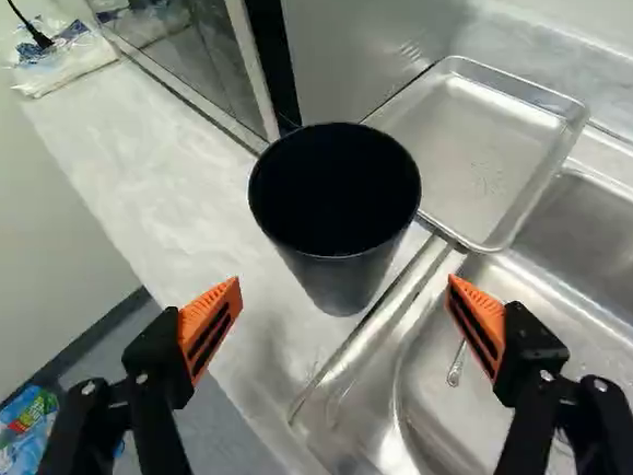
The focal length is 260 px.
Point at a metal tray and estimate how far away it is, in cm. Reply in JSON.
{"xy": [488, 135], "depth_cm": 38.1}
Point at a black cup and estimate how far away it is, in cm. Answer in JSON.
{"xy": [335, 189], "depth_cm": 19.2}
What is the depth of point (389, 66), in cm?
33.1
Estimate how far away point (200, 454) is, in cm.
84.8
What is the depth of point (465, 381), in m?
0.411
